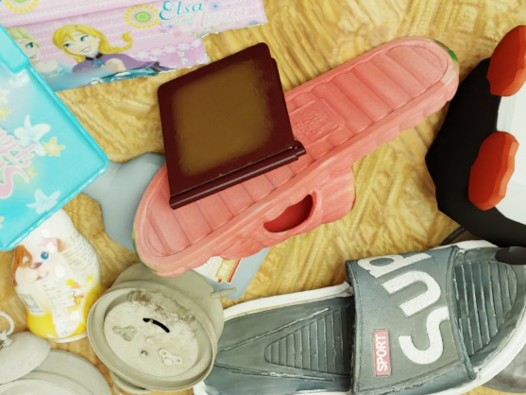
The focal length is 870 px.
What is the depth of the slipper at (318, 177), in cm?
58.4
